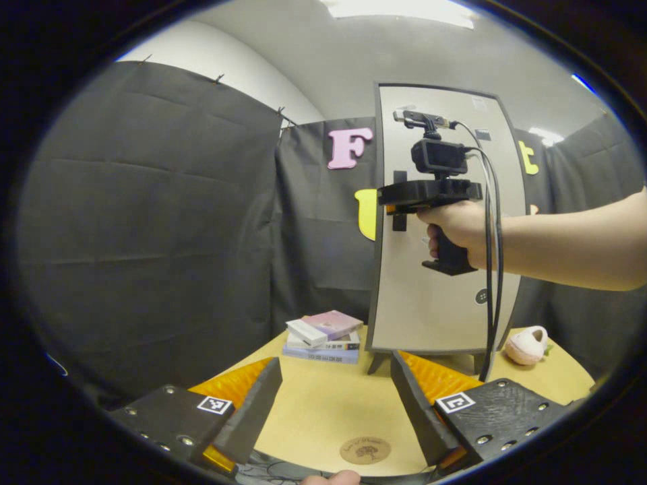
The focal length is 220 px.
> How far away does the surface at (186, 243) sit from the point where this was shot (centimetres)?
80.3 cm
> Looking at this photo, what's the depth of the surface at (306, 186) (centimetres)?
121.4 cm
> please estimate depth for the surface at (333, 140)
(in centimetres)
121.6 cm
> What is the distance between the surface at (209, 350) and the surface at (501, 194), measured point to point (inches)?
53.4 in
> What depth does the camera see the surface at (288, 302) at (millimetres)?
1178 mm
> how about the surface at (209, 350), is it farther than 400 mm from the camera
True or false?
True
